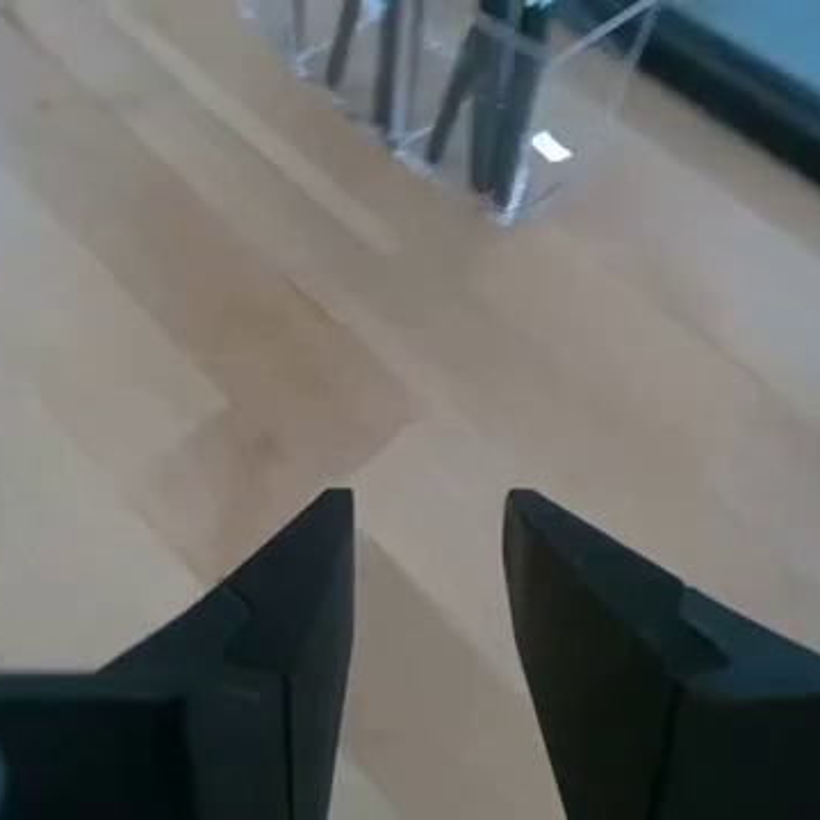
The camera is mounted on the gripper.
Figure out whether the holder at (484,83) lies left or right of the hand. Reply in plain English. Hmm, right.
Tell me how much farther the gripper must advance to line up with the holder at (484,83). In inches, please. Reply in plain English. The holder at (484,83): 7.9 inches.
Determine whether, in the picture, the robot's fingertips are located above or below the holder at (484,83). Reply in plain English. The robot's fingertips appear below the holder at (484,83) in the picture.
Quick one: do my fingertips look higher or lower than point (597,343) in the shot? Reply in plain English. In the shot, the fingertips appear lower than point (597,343).
